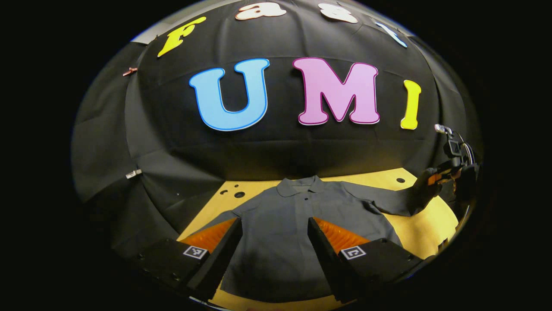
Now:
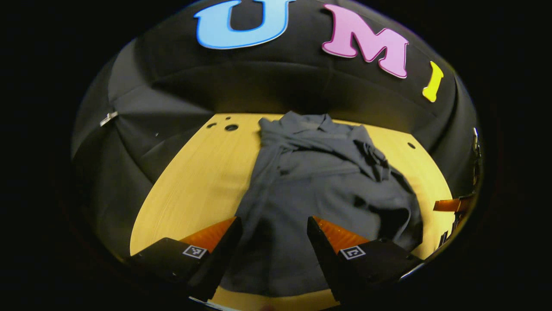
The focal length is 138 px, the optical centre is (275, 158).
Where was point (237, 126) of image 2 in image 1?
[244, 193]
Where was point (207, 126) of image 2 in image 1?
[220, 192]
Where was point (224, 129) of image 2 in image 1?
[234, 196]
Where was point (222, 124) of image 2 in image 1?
[232, 191]
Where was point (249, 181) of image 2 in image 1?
[253, 237]
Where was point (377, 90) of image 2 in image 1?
[356, 144]
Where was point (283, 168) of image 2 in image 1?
[277, 228]
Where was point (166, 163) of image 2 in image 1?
[186, 218]
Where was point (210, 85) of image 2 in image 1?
[218, 159]
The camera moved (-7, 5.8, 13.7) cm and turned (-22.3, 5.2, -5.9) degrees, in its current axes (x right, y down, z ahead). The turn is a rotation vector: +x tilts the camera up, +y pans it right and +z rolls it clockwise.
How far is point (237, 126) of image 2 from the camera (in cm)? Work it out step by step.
In image 1: (244, 193)
Lens distortion: too large to triangulate
Depth by eye ≈ 48.8 cm
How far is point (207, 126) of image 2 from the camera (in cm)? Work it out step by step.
In image 1: (220, 192)
Lens distortion: too large to triangulate
Depth by eye ≈ 50.0 cm
